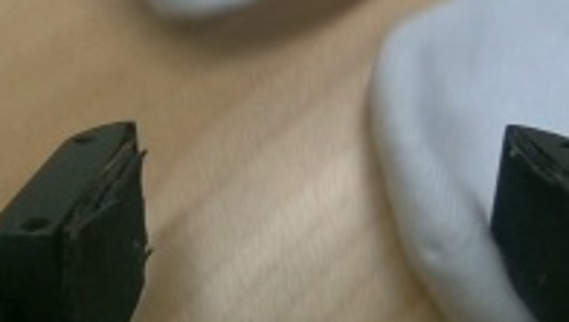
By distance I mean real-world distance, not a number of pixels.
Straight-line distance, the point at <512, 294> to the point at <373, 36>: 6.5 centimeters.
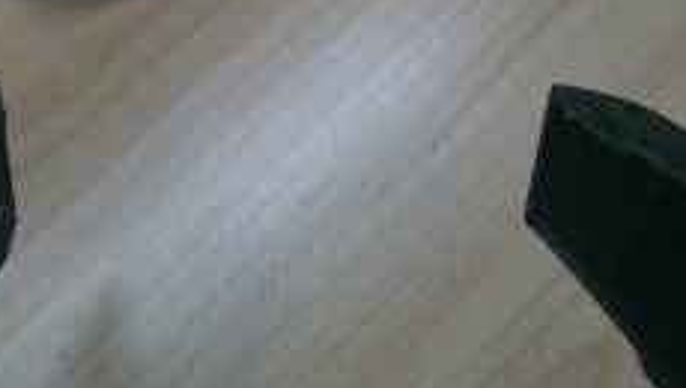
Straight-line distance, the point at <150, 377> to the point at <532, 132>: 10.8 centimeters.
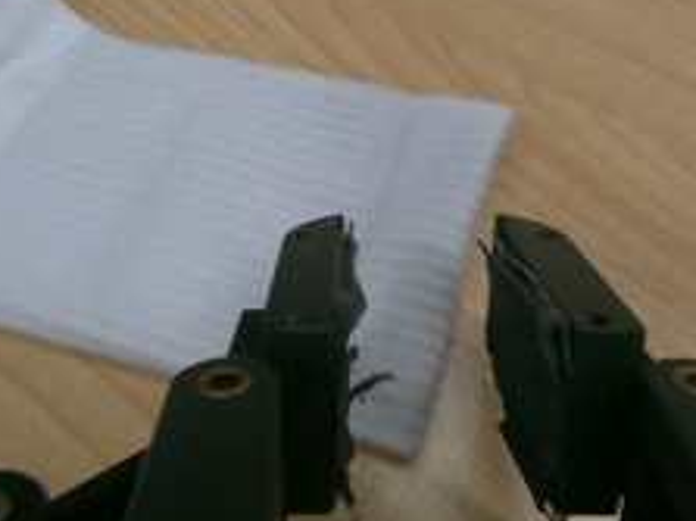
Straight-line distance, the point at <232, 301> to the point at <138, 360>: 2.1 centimeters.
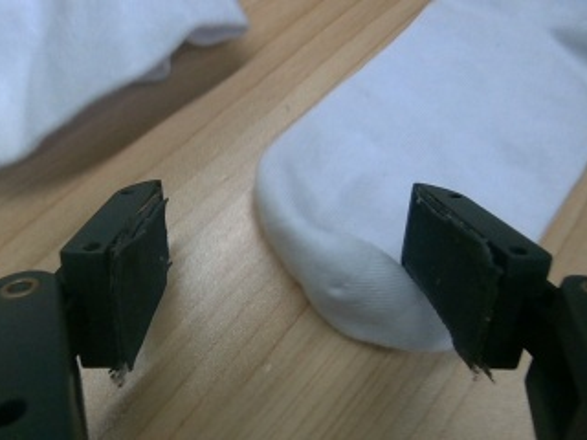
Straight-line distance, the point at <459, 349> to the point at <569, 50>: 16.0 centimeters.
